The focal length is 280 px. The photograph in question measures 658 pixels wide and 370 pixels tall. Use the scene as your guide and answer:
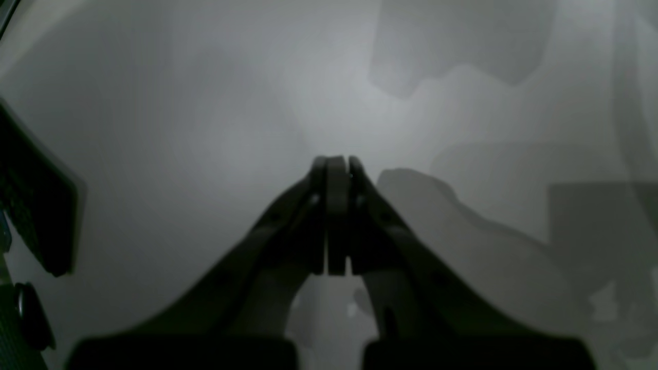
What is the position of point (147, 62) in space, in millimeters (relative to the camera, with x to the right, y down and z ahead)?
(-150, -100, 222)

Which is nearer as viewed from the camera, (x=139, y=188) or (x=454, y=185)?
(x=454, y=185)

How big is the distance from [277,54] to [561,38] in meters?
0.143

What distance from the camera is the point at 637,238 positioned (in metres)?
0.108

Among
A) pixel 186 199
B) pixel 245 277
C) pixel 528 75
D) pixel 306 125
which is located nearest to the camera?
pixel 245 277

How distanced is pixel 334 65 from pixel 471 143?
0.084 metres

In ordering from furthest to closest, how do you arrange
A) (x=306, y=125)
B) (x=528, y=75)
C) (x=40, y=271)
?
1. (x=40, y=271)
2. (x=306, y=125)
3. (x=528, y=75)

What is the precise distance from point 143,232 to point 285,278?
0.237m

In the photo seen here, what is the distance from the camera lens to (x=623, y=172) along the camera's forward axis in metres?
0.107

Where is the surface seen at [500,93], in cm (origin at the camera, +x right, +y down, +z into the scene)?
(7.3, -4.2, 12.3)

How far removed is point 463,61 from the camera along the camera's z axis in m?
0.127

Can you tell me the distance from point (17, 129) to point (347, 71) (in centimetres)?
44.4

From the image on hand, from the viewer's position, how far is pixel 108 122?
25.4 cm

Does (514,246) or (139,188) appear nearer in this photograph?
(514,246)

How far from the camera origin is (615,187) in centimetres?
10.9

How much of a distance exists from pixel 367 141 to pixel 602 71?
0.100m

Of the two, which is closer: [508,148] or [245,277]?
[245,277]

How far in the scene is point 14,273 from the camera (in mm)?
477

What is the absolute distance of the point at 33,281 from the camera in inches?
16.52

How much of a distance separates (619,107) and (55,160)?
46.6cm

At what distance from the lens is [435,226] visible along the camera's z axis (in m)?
0.145

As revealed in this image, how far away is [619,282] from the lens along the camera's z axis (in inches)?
4.44

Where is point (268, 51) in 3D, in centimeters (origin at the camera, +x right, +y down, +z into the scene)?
(-4.2, -8.6, 17.5)
